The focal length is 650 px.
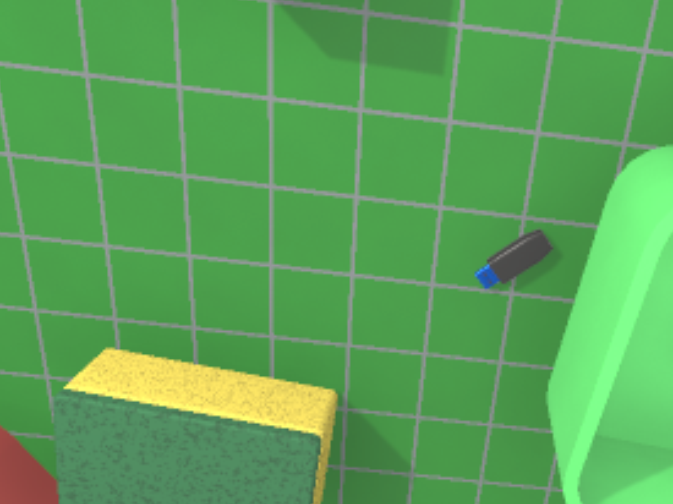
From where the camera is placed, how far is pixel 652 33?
20.5 centimetres

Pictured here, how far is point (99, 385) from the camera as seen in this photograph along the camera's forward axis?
10.37 inches

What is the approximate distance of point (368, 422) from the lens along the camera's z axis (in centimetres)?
28.0

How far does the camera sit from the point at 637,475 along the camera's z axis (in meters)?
0.233

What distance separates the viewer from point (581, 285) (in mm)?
237

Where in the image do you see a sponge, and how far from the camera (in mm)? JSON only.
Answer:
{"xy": [189, 453], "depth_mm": 254}

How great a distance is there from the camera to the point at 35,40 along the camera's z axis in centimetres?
25.1

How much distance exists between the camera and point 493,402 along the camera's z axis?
0.868 ft

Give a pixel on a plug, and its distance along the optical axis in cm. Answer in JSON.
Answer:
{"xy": [515, 258], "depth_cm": 23.4}
